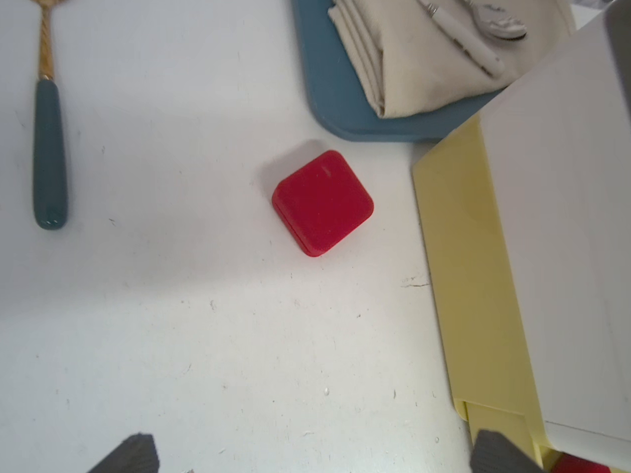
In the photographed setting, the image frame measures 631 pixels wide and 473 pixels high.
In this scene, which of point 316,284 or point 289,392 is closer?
point 289,392

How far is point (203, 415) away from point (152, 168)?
0.156 metres

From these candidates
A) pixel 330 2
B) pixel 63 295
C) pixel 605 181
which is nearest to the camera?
pixel 605 181

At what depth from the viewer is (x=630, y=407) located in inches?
6.29

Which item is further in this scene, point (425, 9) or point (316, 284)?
point (425, 9)

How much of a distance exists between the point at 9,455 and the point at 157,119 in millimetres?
207

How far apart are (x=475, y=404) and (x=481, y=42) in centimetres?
29.2

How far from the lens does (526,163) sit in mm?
203

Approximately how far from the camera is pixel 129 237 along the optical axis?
210 mm

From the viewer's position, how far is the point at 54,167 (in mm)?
193

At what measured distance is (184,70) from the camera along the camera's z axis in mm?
252

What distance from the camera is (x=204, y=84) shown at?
0.837 ft

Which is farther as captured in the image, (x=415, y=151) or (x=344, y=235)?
(x=415, y=151)

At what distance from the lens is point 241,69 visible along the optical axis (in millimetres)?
270

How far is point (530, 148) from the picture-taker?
201 mm

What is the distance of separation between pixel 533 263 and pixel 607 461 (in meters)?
0.097

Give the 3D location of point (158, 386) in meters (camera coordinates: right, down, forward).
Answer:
(-0.096, 0.087, 0.197)

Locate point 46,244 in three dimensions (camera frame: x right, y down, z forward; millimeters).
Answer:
(-164, 5, 193)

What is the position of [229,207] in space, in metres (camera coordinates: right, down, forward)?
(-0.062, -0.019, 0.238)

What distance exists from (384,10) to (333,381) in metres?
0.277

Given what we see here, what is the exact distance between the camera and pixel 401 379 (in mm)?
256

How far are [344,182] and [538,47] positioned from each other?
271 millimetres

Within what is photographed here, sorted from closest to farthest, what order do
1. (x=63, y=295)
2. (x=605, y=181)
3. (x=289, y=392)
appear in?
(x=605, y=181)
(x=63, y=295)
(x=289, y=392)
